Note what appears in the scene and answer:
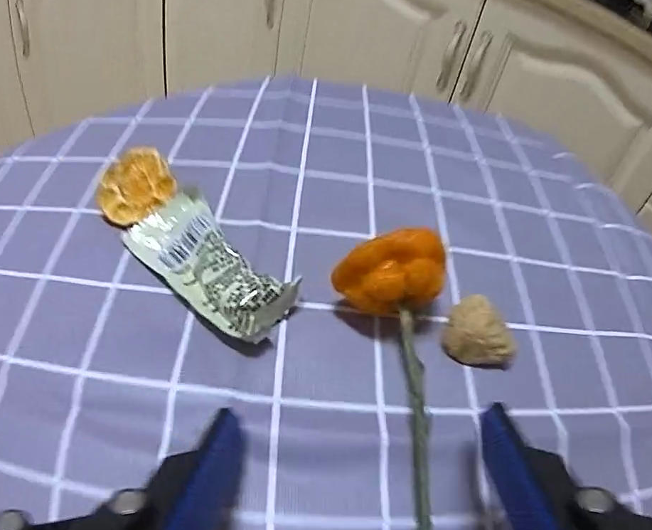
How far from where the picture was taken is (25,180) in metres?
0.19

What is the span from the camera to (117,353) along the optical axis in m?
0.14

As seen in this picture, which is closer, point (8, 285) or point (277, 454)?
point (277, 454)

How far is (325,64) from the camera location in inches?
33.35

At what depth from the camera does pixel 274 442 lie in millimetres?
124

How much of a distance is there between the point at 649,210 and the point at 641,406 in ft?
2.20

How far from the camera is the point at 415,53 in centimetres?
72.7

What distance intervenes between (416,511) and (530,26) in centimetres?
72.3

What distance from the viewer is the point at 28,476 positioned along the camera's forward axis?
10.2cm

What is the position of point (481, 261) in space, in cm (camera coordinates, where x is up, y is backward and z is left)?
(0.2, -18.6, -6.9)

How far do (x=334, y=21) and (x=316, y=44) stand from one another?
6.8 cm

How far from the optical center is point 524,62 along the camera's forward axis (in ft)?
2.04

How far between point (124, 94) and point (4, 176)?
102.9 cm

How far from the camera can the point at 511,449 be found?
90 millimetres

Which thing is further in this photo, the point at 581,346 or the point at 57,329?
the point at 581,346

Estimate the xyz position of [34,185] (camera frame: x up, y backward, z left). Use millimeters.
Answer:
(44, -186, 150)

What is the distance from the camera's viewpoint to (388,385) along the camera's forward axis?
14.1cm

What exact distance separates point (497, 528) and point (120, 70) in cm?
122.0

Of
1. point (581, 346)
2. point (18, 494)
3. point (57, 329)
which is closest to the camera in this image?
point (18, 494)

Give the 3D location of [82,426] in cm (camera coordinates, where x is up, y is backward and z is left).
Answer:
(-4.9, -11.7, 7.8)

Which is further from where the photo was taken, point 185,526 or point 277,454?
point 277,454

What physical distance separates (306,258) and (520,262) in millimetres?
99

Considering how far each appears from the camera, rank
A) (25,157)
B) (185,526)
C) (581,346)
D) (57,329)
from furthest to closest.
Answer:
(25,157)
(581,346)
(57,329)
(185,526)
